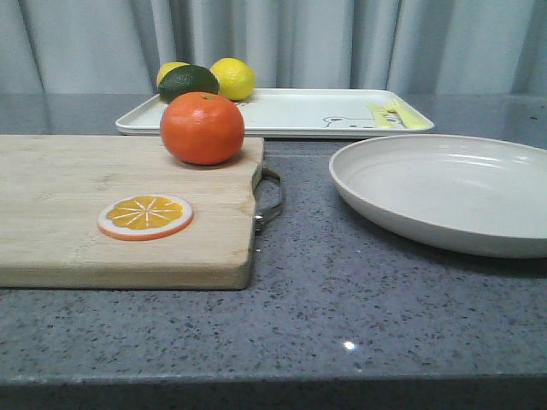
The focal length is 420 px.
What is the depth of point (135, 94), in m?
0.75
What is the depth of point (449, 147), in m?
0.39
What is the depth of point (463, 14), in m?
0.77
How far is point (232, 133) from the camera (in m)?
0.34
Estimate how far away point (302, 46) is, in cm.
75.7
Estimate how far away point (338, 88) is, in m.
0.71
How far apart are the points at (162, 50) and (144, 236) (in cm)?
58.7
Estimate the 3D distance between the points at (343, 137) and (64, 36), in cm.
56.3
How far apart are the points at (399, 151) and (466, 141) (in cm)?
6.1
